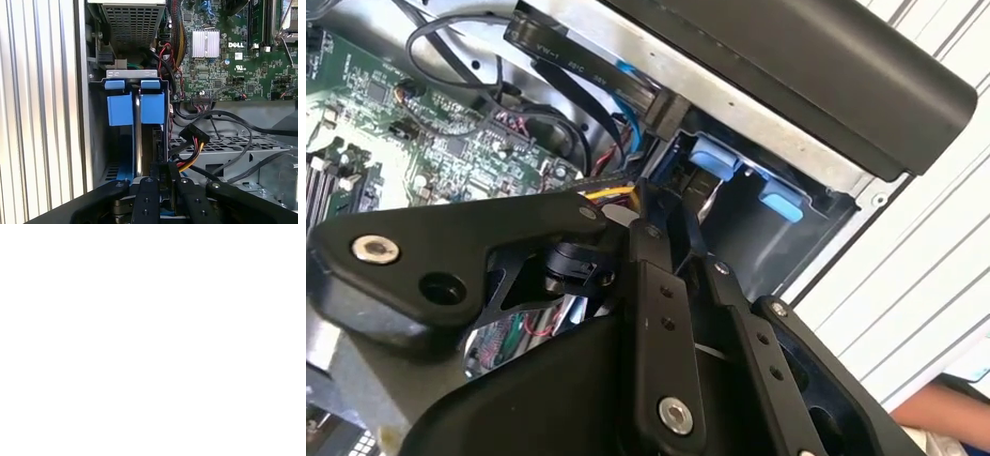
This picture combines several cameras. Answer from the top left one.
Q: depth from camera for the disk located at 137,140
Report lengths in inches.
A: 6.8 in
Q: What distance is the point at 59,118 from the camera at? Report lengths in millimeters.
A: 312 mm
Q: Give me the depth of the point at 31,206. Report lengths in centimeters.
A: 32.1 cm
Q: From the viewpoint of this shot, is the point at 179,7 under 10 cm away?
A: No
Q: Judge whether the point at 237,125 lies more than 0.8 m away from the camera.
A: No
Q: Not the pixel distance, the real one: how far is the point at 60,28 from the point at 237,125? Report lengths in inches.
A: 13.4 in
